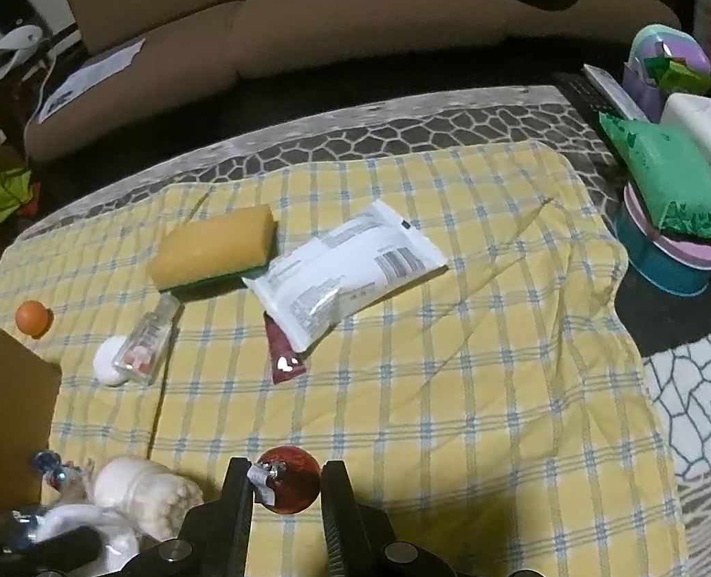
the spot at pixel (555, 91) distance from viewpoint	47.1 cm.
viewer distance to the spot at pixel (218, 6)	105.2 cm.
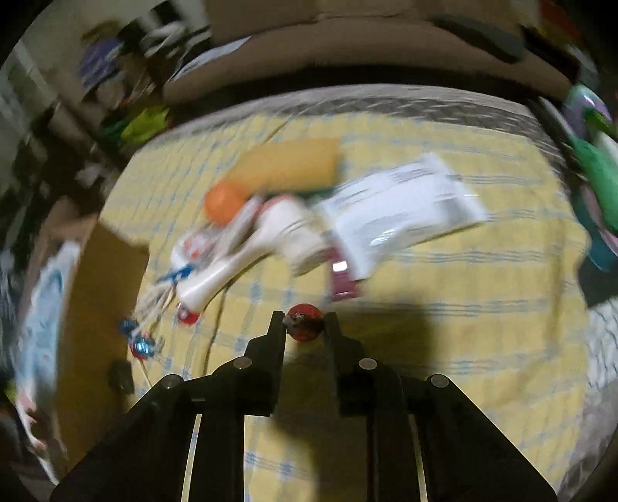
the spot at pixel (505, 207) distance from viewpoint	16.2 cm.
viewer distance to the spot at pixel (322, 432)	13.0 cm.
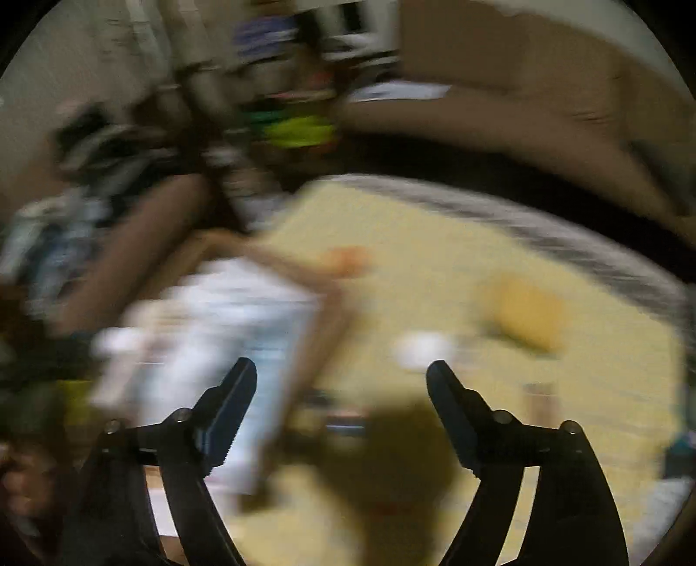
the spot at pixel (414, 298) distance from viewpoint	29.9 cm.
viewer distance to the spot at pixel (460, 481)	17.8 cm.
